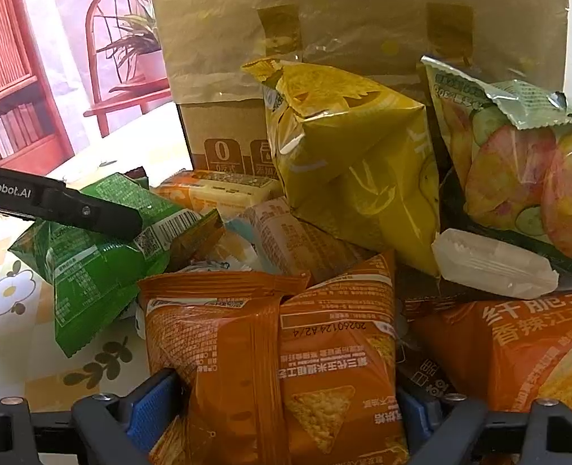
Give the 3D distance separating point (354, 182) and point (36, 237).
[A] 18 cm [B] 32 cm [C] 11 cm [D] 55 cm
A
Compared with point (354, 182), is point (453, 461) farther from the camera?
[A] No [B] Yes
A
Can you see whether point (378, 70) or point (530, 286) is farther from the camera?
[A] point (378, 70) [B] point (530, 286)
A
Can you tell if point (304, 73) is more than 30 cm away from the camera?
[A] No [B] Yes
A
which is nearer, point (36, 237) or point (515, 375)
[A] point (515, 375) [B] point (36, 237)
A
